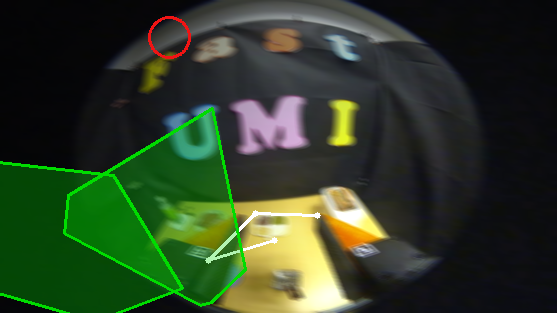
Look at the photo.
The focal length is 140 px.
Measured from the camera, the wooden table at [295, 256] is 43 centimeters away.
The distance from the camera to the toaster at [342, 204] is 46 centimeters.
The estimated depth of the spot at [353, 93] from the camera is 64 centimeters.
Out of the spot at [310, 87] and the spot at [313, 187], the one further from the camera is the spot at [313, 187].
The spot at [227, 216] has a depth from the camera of 69 centimeters.
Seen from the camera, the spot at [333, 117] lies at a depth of 69 centimeters.
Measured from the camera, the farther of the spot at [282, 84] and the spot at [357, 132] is the spot at [357, 132].
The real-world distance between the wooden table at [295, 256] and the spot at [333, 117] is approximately 77 centimeters.
